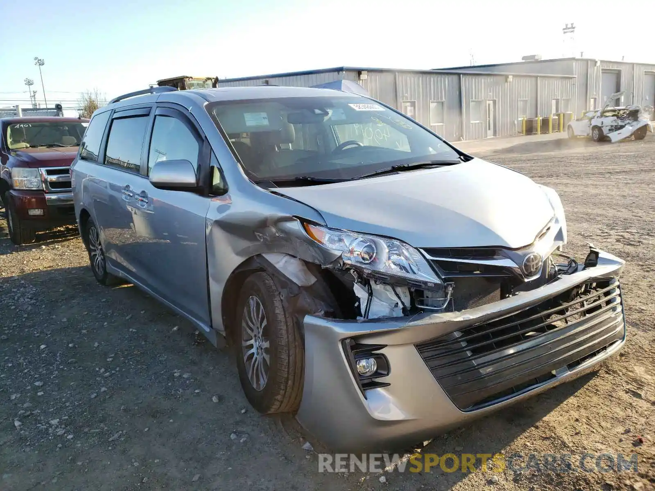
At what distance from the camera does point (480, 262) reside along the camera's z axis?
253 centimetres

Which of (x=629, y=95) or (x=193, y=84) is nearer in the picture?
(x=193, y=84)

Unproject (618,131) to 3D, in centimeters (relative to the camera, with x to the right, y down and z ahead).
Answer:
(1161, -454, 2261)

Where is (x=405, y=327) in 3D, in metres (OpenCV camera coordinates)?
(0.32, 0.34, 2.30)

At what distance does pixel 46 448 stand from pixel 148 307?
2291 millimetres

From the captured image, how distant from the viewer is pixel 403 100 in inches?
1087

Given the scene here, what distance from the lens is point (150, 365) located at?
4.05 m

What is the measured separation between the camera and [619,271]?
301 cm

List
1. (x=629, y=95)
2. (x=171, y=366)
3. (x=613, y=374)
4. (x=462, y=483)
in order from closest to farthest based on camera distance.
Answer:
(x=462, y=483), (x=613, y=374), (x=171, y=366), (x=629, y=95)

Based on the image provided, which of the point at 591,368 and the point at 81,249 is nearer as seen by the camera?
the point at 591,368

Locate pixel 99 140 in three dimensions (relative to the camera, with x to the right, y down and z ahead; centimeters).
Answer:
(-223, -103, 554)

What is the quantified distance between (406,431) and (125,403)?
77.0 inches

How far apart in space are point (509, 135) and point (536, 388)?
111 feet

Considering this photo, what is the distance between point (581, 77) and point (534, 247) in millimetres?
43481

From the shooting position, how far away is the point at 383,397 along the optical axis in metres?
2.36

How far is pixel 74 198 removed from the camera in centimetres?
621

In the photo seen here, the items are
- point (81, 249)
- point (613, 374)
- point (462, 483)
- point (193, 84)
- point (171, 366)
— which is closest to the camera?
point (462, 483)

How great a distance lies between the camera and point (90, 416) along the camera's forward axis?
339 centimetres

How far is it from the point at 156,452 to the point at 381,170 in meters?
2.01

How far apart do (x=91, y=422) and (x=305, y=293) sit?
5.41 ft

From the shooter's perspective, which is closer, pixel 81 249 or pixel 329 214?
pixel 329 214

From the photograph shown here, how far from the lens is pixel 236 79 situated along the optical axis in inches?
1171

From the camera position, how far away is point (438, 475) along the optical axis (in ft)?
8.59
